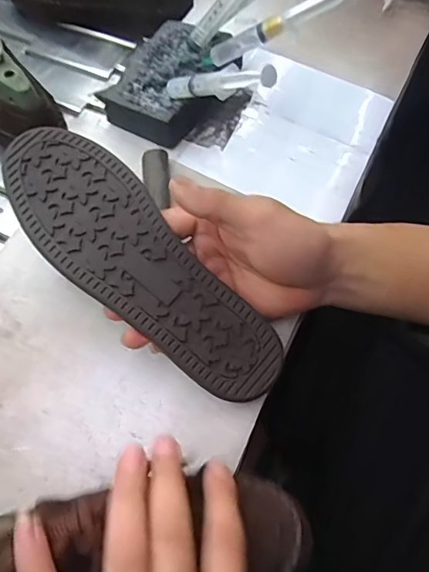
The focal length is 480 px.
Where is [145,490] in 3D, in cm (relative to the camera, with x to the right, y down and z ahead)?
(-3.6, 10.6, 24.8)

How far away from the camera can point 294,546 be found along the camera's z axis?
27.2 cm

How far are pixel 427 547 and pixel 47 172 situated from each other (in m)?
0.480

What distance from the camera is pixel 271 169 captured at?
17.19 inches

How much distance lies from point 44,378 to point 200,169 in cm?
22.7

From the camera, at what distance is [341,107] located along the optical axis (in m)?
0.474

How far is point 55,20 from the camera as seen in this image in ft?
2.039

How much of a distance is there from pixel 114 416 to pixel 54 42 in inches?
20.93

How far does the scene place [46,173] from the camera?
1.106 ft

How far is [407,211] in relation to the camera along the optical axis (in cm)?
77.3

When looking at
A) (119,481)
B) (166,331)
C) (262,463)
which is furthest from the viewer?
(262,463)

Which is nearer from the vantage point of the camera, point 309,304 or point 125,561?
point 125,561

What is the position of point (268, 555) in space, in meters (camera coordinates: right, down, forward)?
(0.030, 0.151, 0.271)

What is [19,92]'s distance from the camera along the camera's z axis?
0.453 meters

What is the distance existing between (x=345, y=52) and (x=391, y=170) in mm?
257

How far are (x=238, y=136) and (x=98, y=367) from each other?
0.817 feet

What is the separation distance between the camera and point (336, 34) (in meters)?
0.528

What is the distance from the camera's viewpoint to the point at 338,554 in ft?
1.557

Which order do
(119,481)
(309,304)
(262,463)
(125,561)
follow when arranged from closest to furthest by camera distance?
(125,561)
(119,481)
(309,304)
(262,463)

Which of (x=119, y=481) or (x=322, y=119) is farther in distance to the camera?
(x=322, y=119)

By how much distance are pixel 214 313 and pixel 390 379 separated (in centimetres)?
26.5

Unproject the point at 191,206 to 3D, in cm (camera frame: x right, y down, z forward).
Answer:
(-1.4, -4.9, 29.9)

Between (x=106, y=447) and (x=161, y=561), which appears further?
(x=106, y=447)
